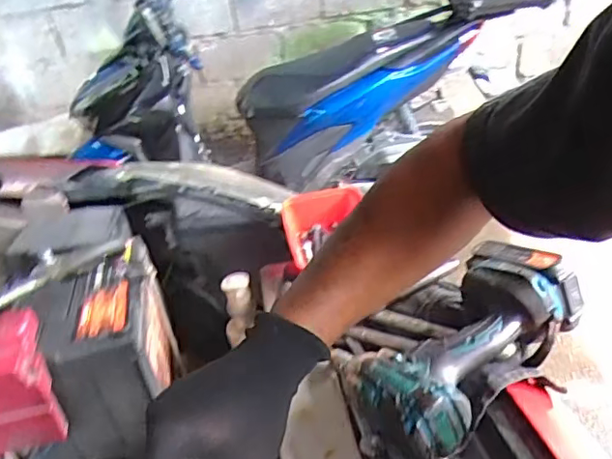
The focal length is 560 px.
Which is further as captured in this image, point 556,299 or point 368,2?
point 368,2

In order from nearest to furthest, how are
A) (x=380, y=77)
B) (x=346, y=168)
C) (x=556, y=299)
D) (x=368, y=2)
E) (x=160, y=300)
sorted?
(x=556, y=299) → (x=160, y=300) → (x=380, y=77) → (x=346, y=168) → (x=368, y=2)

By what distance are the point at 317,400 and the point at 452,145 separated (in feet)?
0.972

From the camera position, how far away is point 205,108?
9.135ft

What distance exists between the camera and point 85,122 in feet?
6.806

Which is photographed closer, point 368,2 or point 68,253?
point 68,253

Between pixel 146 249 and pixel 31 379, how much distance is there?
29.2 centimetres

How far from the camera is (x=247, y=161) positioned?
2654mm

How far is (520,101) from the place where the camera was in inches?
13.58

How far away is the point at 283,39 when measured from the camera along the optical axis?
2.708 metres

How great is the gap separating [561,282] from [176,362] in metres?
0.500

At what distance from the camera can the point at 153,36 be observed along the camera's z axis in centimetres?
171.7

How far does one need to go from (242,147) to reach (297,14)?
2.263ft

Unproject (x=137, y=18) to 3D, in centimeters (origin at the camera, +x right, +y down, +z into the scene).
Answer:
(-50.8, -63.6, 169.7)

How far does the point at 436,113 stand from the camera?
7.658 ft

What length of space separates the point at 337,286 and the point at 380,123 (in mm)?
1800

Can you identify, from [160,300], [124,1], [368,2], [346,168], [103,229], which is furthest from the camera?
[368,2]

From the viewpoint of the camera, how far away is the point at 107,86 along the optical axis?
194.3 cm

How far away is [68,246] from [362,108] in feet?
4.674

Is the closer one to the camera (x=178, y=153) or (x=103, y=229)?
(x=103, y=229)

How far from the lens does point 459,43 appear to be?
198.4 centimetres

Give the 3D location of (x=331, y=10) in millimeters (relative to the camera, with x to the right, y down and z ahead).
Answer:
(119, -1035, 2656)

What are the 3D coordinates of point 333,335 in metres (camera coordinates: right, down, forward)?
(0.019, 0.074, 0.385)
